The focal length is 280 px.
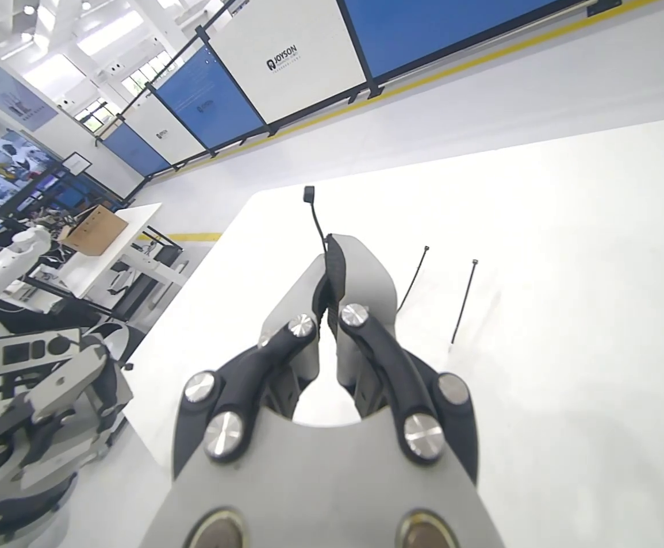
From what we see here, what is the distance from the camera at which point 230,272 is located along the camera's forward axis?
57.8 centimetres

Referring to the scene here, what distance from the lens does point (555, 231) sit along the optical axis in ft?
0.926

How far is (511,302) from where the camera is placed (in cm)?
27.2

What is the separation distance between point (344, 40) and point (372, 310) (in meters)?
2.623

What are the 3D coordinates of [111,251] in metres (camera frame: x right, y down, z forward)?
(-1.184, -0.125, 1.371)

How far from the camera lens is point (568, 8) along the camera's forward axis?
1.377 meters

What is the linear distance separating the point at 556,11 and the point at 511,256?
2195 millimetres

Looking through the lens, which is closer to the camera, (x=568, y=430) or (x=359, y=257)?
(x=359, y=257)

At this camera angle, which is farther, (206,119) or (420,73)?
(206,119)

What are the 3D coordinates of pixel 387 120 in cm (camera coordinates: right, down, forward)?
(41.6, -112.6, 181.9)

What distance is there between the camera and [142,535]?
1.129 meters

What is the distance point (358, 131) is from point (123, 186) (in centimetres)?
473.8

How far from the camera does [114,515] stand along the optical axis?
1.248m

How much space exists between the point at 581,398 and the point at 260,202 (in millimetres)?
696

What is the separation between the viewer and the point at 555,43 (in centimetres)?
133.0

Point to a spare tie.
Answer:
[414,282]

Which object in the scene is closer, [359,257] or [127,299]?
[359,257]

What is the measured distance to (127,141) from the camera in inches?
161.96
